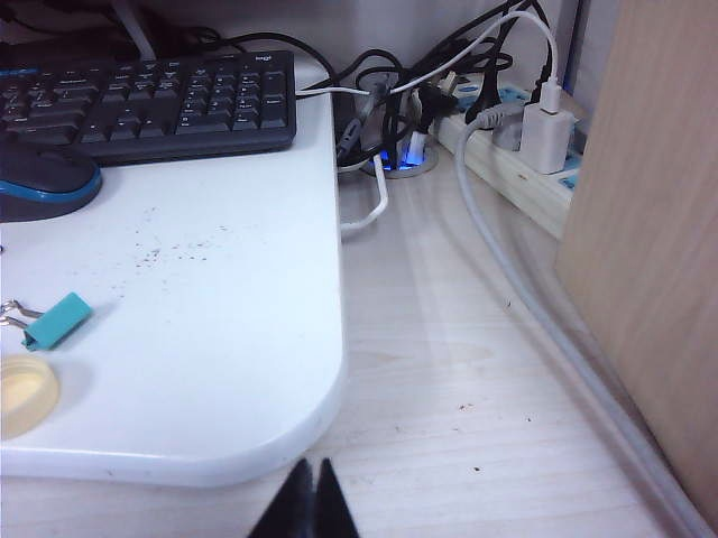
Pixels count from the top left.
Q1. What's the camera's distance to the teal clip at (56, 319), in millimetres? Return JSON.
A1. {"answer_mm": 218}

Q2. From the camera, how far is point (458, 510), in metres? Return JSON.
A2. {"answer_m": 0.217}

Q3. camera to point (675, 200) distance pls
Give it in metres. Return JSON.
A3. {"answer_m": 0.212}

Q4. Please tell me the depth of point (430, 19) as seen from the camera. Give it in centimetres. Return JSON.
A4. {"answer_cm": 53.5}

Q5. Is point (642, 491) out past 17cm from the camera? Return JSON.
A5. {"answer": true}

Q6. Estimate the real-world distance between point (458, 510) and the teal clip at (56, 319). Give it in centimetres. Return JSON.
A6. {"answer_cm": 18.9}

